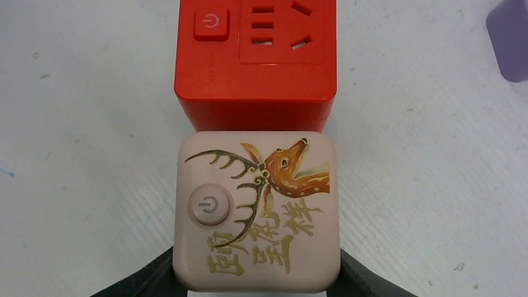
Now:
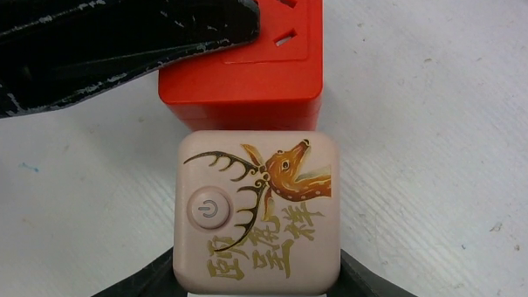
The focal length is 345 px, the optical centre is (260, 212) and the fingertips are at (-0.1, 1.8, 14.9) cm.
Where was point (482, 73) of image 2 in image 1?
[455, 127]
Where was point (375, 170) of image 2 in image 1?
[357, 206]
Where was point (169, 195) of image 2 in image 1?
[155, 213]
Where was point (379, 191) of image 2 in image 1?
[358, 226]
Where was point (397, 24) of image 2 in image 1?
[385, 73]
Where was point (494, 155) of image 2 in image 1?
[461, 202]
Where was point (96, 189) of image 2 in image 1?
[77, 200]
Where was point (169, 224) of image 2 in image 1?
[152, 242]
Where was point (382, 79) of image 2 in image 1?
[368, 123]
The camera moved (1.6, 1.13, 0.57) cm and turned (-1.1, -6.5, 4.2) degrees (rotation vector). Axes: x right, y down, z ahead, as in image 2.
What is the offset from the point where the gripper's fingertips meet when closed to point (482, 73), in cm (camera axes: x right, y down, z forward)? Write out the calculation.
Same point in image 1: (455, 127)
Lens distortion: small
Corrected for the turn = (455, 127) rotated by (1.1, 6.5, -4.2) degrees = (504, 97)
Shift in y = 97 - 73 = 24 px
Pixels from centre = 97 - 212 = -115 px
Depth = (focal length * move down - pixels from centre * move ahead) / shift = (345 * 1.13 - (-115) * 0.57) / 24 = (389.85 - (-65.55)) / 24 = 455.4 / 24 = 19.0 cm
Right of the camera ≈ 12.4 cm
Down from the camera ≈ -7.8 cm
From the fingertips = (right, down, depth) - fingertips = (12.4, -7.8, 19.0) - (-0.1, 1.8, 14.9) = (12.5, -9.6, 4.1) cm
Is that point where the fingertips would close? no
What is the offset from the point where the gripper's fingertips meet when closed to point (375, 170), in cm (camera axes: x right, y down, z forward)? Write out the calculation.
Same point in image 1: (357, 206)
Lens distortion: small
Corrected for the turn = (357, 206) rotated by (1.1, 6.5, -4.2) degrees = (400, 190)
Shift in x = 400 - 375 = 25 px
Pixels from centre = 400 - 260 = 140 px
Depth = (focal length * move right - pixels from centre * move ahead) / shift = (345 * 1.6 - 140 * 0.57) / 25 = (552 - 79.8) / 25 = 472.2 / 25 = 18.9 cm
Right of the camera = (x - centre x) * depth / focal length = (375 - 260) * 18.9 / 345 = 6.3 cm
Down from the camera = (y - centre y) * depth / focal length = (170 - 212) * 18.9 / 345 = -2.3 cm
From the fingertips = (right, down, depth) - fingertips = (6.3, -2.3, 18.9) - (-0.1, 1.8, 14.9) = (6.4, -4.1, 4.0) cm
Is that point where the fingertips would close? no
